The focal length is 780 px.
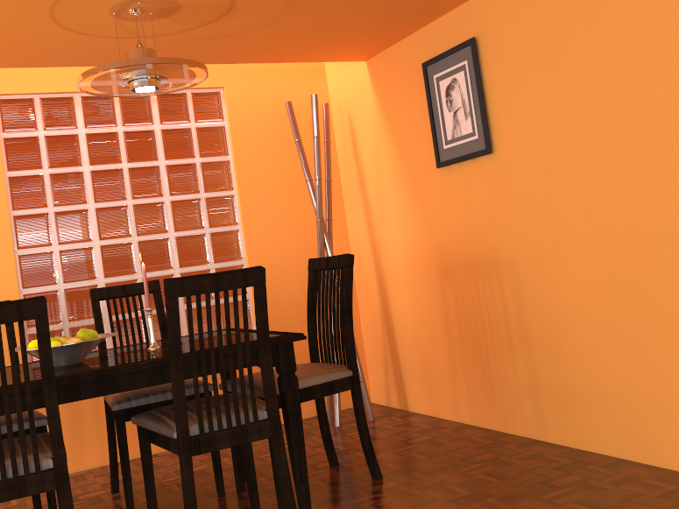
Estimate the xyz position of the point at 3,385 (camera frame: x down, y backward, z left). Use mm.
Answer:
(316, -1844, 806)

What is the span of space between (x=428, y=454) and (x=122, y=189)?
184cm

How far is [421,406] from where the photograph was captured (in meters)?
3.71

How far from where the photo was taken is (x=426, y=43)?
3314 mm

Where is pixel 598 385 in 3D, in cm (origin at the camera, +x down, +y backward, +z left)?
(45, -270, -88)

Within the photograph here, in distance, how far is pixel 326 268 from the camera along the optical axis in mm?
2903

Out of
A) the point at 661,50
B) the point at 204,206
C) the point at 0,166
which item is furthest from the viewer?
the point at 204,206

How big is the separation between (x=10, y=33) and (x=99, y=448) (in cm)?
186

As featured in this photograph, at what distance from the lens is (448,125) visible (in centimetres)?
322

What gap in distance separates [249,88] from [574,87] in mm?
1836

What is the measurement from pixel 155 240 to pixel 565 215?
1916 mm

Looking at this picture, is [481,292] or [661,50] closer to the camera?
[661,50]

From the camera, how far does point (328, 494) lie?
8.72ft

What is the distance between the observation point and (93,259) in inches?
139

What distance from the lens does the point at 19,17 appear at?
97.9 inches

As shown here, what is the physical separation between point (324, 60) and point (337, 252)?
1.03m

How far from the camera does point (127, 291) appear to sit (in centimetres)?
311

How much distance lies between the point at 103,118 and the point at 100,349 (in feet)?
3.91

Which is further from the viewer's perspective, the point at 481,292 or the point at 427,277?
the point at 427,277

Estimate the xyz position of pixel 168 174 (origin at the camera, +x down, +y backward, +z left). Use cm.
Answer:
(-39, -373, 83)

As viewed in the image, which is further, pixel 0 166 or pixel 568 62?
pixel 0 166

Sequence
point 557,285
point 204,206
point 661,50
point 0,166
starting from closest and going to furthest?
point 661,50, point 557,285, point 0,166, point 204,206

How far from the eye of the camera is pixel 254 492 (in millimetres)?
2499
